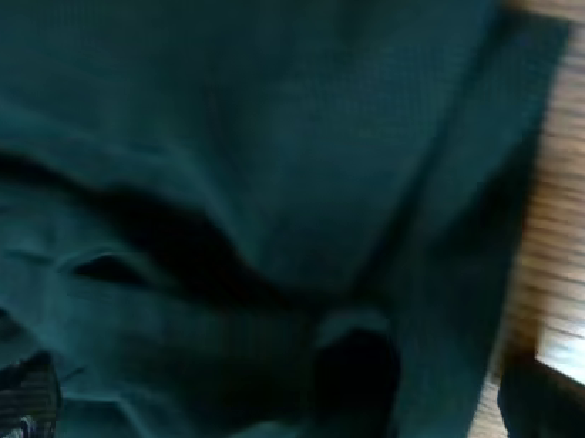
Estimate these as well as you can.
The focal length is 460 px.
The range from the camera to the spot at pixel (x=124, y=144) is 8.9cm.
The distance from the camera to the spot at pixel (x=255, y=359) is 10.4cm.
The photo places the spot at pixel (x=6, y=131) at a depth of 9.6cm.
Between the spot at pixel (x=161, y=316) and the spot at pixel (x=162, y=40), the one closer to the camera is the spot at pixel (x=162, y=40).
Between the spot at pixel (x=255, y=359) and the spot at pixel (x=161, y=316), the distance is 2.3cm.
The photo places the spot at pixel (x=264, y=370) at a depth of 10.4cm.
The distance from the camera to the spot at pixel (x=265, y=192) is 8.7cm.
